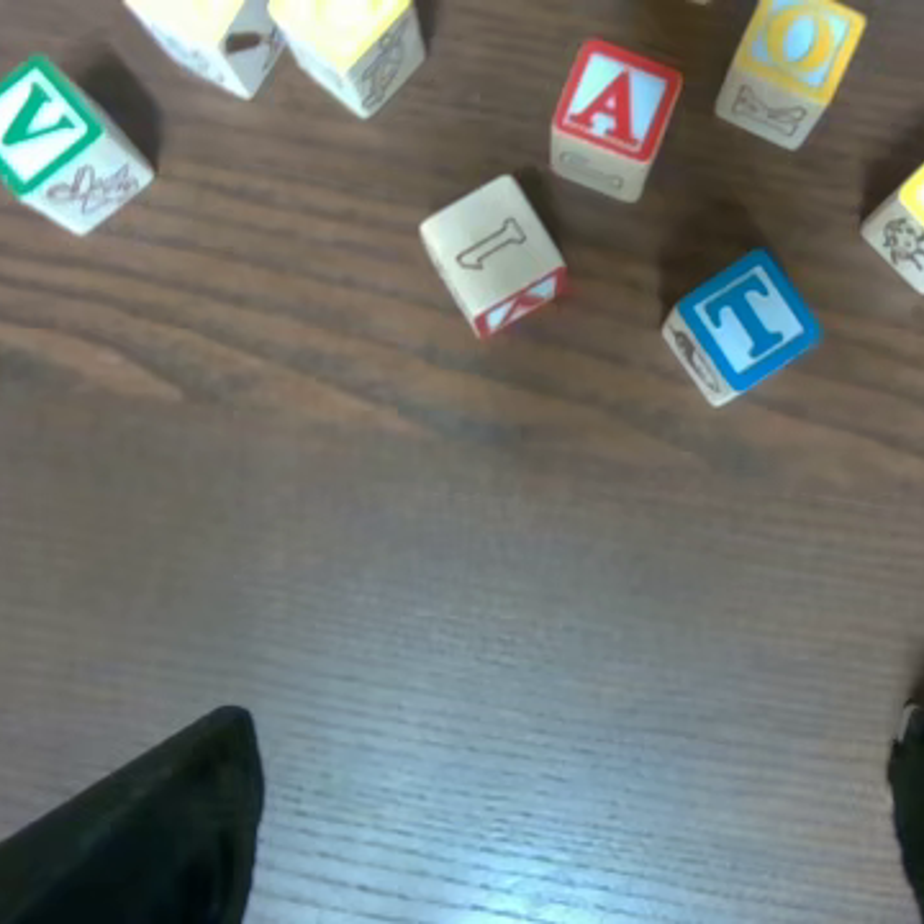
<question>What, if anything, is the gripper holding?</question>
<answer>The gripper isn't holding anything.</answer>
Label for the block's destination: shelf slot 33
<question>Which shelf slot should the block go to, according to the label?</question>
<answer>The block should go to shelf slot 33.</answer>
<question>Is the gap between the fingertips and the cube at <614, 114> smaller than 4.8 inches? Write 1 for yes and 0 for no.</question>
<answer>0</answer>
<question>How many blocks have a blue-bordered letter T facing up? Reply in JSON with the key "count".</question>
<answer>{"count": 1}</answer>
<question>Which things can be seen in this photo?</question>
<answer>Several lettered toy blocks, a dark wooden surface and the black tips of a gripper are in view.</answer>
